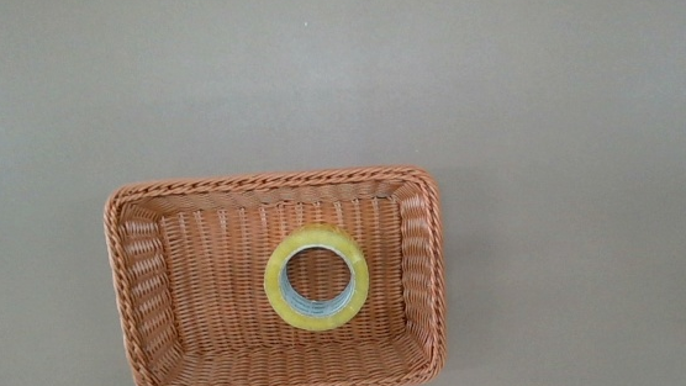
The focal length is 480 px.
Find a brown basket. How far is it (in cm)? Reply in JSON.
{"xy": [153, 303], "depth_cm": 53.3}
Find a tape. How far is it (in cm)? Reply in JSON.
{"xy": [315, 279], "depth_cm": 56.6}
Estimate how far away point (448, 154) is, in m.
0.543
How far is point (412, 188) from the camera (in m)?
0.504
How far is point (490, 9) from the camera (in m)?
0.514
